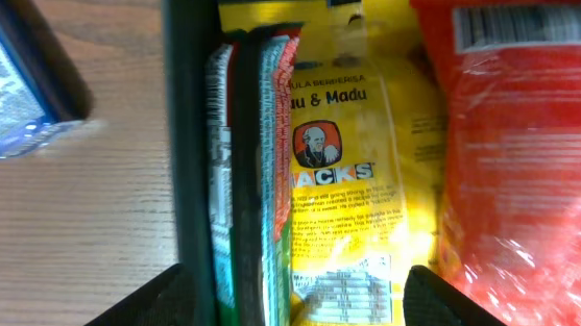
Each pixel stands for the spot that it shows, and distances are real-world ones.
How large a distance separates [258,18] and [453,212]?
10.2cm

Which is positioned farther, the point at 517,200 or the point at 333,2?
the point at 333,2

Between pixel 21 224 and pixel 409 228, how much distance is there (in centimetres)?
20.1

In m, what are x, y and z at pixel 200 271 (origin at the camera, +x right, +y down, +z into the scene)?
(-0.032, 0.039, 0.123)

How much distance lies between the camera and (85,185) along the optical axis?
18.1 centimetres

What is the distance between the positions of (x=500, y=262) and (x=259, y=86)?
94 mm

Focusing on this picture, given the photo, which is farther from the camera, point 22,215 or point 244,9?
point 22,215

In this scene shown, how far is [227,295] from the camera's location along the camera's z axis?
0.123 metres

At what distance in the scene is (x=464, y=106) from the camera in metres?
0.105

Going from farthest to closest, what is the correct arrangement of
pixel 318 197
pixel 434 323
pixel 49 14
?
pixel 49 14 → pixel 318 197 → pixel 434 323

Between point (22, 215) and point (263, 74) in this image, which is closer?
point (263, 74)

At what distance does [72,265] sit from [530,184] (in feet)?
0.718

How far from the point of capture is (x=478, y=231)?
105 millimetres

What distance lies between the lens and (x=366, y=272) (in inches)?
5.02

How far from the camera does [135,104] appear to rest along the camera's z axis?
0.172m

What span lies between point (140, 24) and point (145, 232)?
107 millimetres

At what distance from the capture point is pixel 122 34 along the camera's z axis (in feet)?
0.544

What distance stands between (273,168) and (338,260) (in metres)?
0.046

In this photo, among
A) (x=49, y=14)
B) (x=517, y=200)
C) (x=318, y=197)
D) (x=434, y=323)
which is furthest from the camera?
(x=49, y=14)

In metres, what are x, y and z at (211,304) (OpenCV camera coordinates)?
(-0.030, 0.054, 0.128)

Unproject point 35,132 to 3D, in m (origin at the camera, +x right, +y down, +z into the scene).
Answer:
(-0.115, -0.014, 0.153)

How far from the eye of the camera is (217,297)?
12.8 centimetres

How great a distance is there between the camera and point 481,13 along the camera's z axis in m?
0.106
